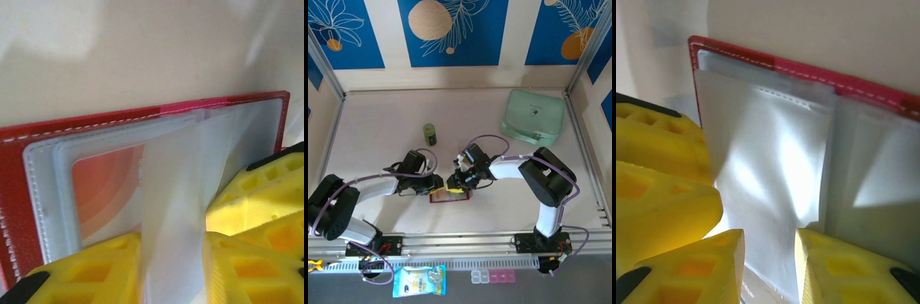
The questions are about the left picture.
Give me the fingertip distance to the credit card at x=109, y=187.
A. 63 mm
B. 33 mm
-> B
